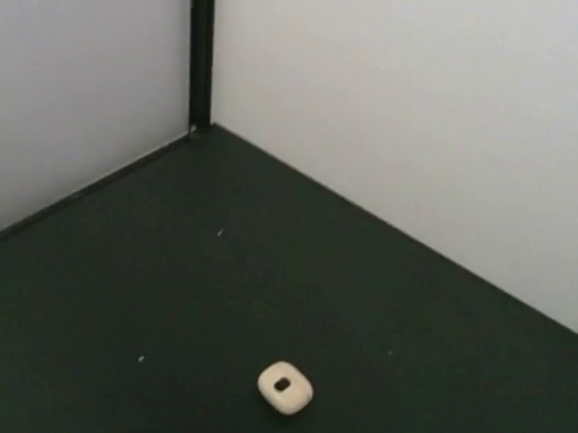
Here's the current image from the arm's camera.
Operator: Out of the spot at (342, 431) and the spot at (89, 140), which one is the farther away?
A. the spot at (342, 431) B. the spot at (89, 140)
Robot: B.
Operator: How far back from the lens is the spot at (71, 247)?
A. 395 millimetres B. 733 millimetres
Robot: B.
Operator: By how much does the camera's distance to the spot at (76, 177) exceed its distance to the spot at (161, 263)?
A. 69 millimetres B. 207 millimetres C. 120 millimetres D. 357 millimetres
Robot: C.
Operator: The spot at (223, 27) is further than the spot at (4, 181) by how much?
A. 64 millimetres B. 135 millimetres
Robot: B.
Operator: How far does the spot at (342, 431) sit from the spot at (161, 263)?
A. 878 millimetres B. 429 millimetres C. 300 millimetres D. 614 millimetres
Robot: C.
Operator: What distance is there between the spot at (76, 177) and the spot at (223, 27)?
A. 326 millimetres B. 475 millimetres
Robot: A.
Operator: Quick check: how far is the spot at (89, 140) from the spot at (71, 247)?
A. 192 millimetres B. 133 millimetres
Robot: A.
